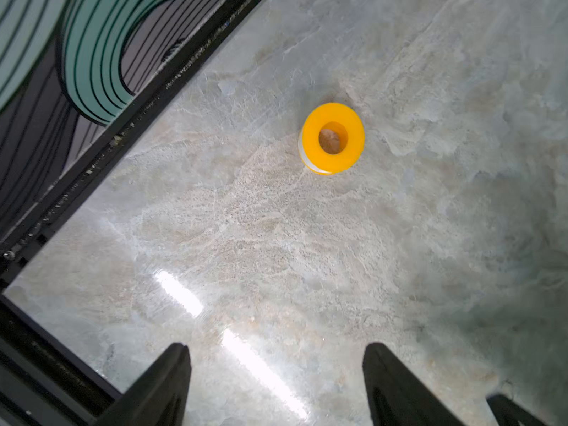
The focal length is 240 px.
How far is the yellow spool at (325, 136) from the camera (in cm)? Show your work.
Real span ≈ 5.9 cm
Opposite edges: (303, 125), (360, 154)
Span in pixels = √((360 − 303)² + (154 − 125)²) = 64 px
Distance = focal length × real span ÷ span in pixels = 240 × 5.9 ÷ 64 = 22.1 cm
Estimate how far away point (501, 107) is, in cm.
26.0
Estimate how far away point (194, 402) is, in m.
0.261
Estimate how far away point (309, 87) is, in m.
0.248
